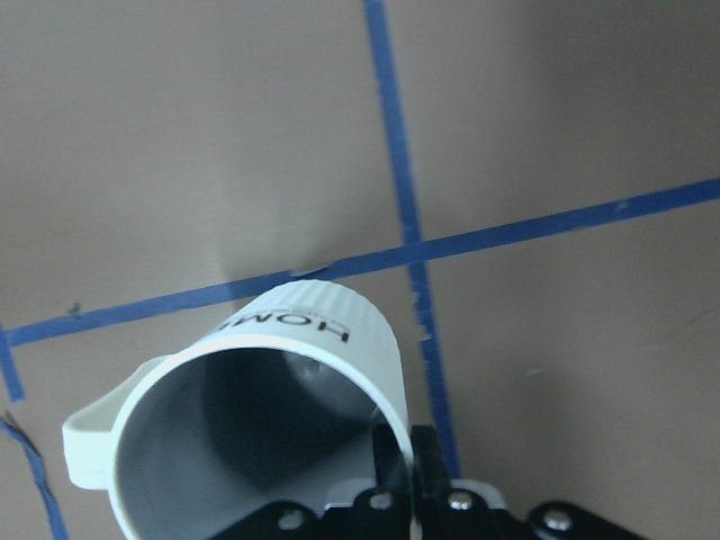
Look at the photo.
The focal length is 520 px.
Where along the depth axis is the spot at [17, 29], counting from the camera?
~0.258m.

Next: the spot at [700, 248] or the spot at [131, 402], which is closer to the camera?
The spot at [131, 402].

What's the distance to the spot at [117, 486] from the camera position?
~0.135m.

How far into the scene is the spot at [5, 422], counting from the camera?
~0.301m.

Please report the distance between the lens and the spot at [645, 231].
~0.250m.

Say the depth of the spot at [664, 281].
~0.253m.

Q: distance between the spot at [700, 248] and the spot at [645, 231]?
~0.027m.

